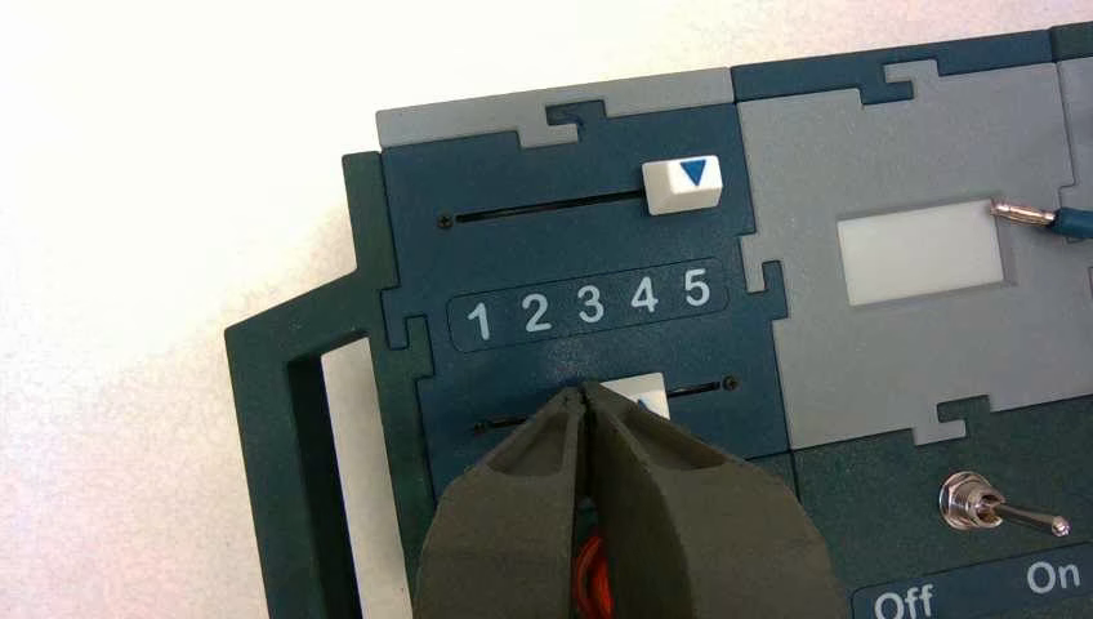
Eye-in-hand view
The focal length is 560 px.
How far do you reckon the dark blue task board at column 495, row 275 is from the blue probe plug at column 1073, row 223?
16.1 centimeters.
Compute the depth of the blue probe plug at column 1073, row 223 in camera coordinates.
15.4 centimeters.
